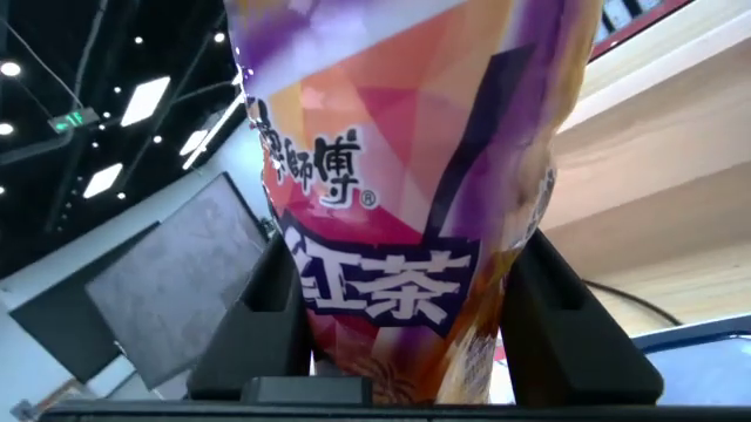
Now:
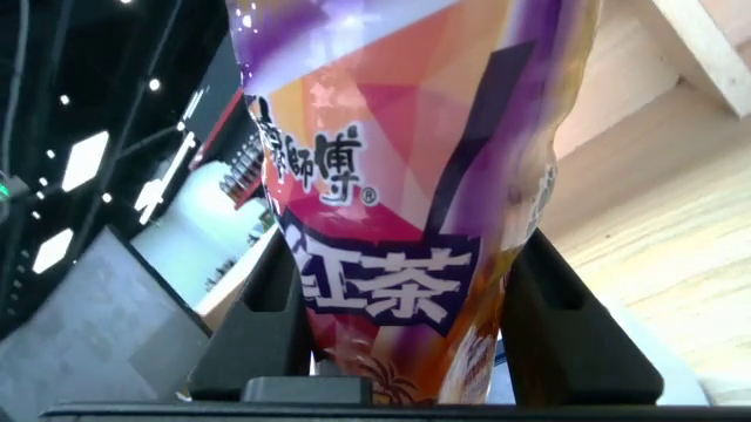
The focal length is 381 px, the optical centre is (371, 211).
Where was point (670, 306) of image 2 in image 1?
out of view
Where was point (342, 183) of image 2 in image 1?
moved
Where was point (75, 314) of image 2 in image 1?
[179, 244]
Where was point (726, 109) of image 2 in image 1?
out of view
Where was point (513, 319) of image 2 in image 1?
on the gripper
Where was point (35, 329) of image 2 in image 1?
[143, 251]
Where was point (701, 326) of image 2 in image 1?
out of view
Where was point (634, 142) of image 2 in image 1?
out of view
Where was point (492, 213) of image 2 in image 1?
on the gripper
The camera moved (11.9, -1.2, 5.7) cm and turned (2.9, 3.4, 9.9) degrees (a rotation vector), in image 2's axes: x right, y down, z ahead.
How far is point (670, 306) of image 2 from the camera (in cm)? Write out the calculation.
Same point in image 1: out of view, so can't triangulate
Estimated depth ≈ 21.3 cm
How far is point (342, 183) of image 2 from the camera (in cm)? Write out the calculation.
Same point in image 1: it moved, so can't triangulate
Estimated depth ≈ 6.2 cm
